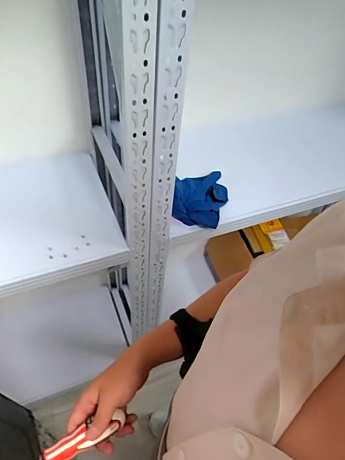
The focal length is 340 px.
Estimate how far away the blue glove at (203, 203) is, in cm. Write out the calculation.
Endpoints: (213, 171), (213, 229)
Real size: about 15.0 cm
Size in pixels = 229 - 171 = 58 px
Depth = focal length * real size / size in pixels = 340 * 15.0 / 58 = 87.9 cm
